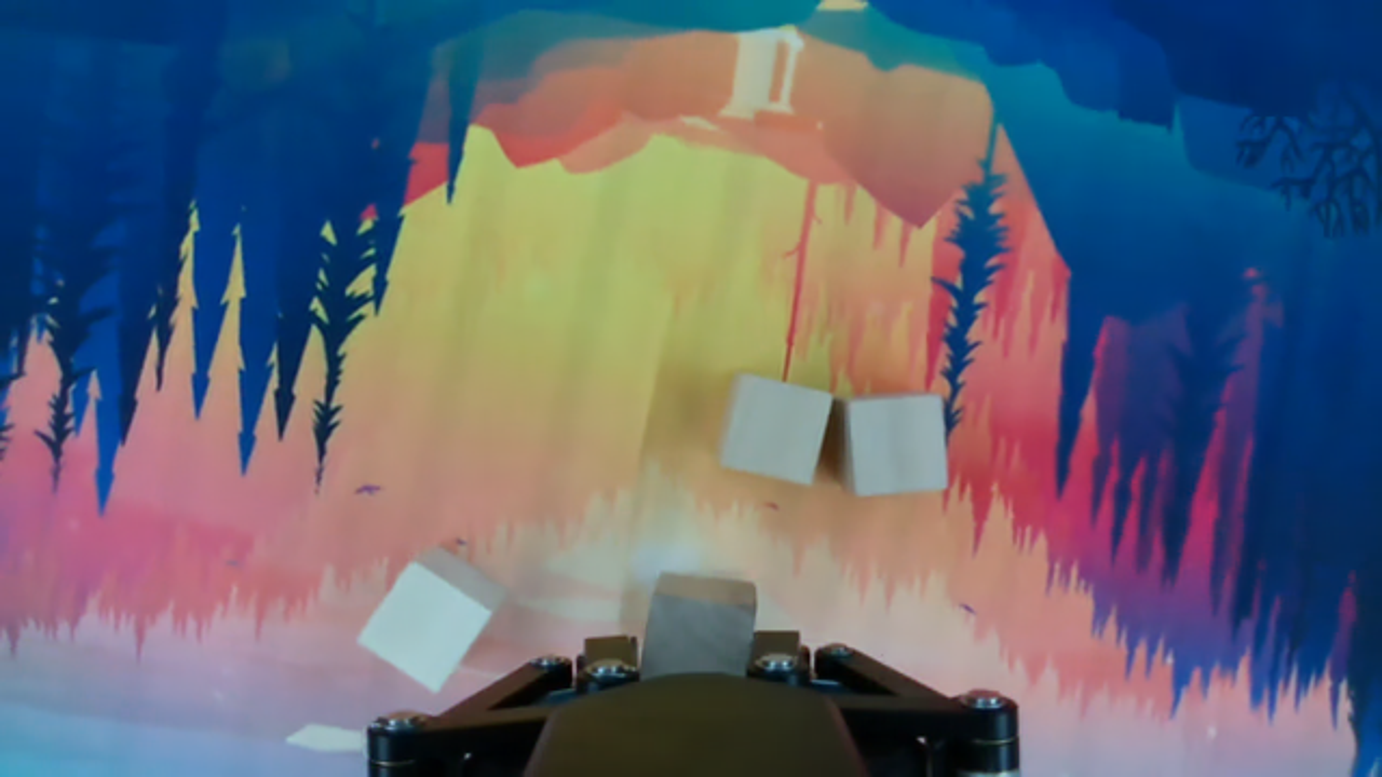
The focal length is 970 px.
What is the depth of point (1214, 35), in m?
0.336
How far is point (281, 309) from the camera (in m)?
0.325
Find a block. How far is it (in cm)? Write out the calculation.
Position in the image: (780, 411)
Endpoints: (725, 418), (822, 441)
Size in the image = sqrt((822 - 725)^2 + (441 - 418)^2) = 100 px
Physical size ≈ 3.1 cm
Depth = focal length * physical size / size in the image = 970 * 3.1 / 100 = 30.1 cm
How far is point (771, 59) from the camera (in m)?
0.329
